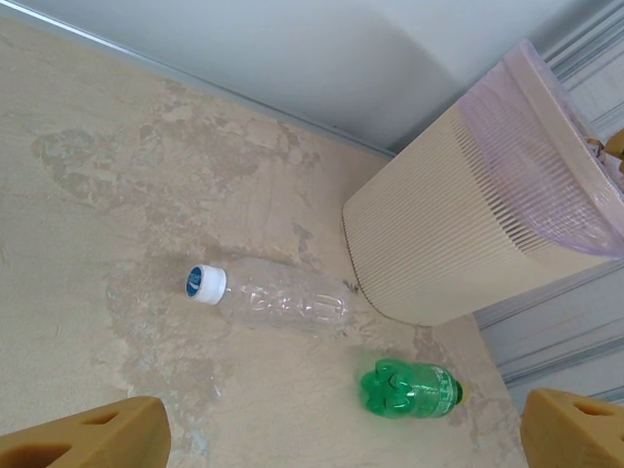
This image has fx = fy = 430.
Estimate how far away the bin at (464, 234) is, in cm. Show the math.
Real size ≈ 29.7 cm
Edge pixels: (360, 284), (587, 144)
Apparent size = √((587 − 360)² + (284 − 144)²) = 267 px
Depth = focal length × real size ÷ apparent size = 430 × 29.7 ÷ 267 = 47.8 cm
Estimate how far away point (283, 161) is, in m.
0.59
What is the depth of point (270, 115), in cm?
63.7
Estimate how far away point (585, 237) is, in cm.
40.9
